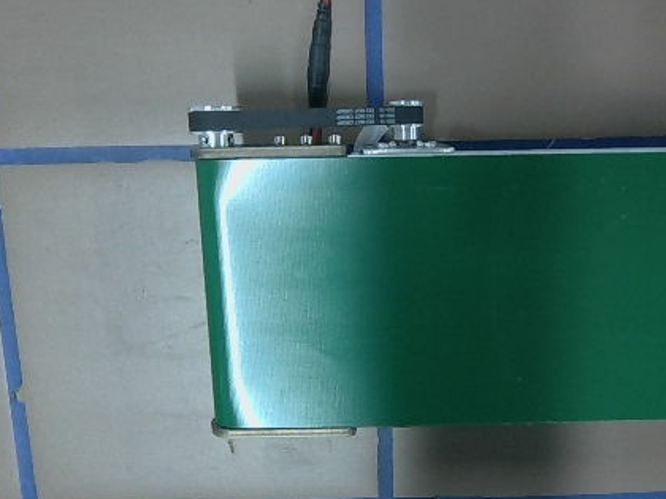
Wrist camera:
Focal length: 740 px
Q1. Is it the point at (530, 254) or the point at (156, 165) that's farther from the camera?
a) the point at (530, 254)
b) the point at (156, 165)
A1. b

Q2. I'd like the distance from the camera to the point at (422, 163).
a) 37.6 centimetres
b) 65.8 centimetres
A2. a

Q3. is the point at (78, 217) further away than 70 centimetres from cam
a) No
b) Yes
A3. a

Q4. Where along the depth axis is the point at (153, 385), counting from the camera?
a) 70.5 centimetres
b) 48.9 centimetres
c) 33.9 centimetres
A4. b

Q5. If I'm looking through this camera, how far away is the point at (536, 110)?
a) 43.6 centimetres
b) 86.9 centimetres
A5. a

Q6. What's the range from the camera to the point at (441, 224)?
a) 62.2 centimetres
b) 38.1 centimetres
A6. b

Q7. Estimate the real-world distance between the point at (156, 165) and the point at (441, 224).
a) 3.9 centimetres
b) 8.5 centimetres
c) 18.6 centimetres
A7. c

